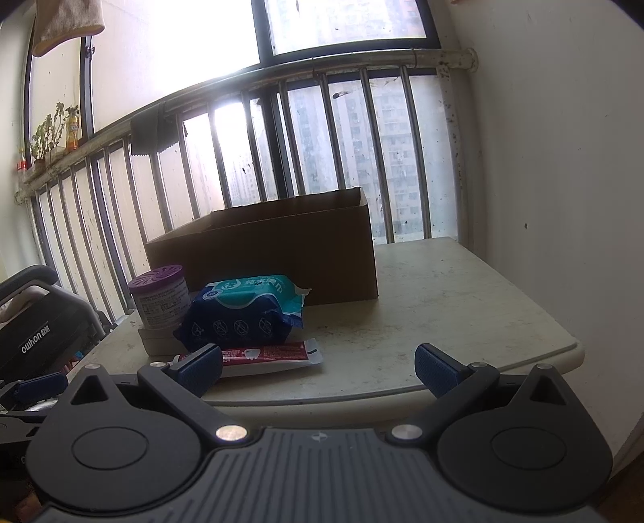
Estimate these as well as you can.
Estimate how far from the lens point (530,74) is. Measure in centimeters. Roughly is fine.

about 47 centimeters

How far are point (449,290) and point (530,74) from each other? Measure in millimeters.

about 625 millimeters

